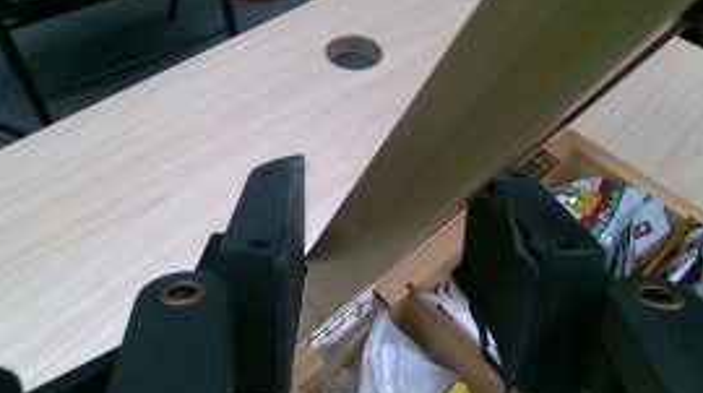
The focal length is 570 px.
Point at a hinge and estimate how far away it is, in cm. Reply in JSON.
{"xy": [324, 347], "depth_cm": 23.7}
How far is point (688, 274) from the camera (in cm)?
26.5
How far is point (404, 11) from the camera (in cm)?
53.6
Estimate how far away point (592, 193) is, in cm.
31.4
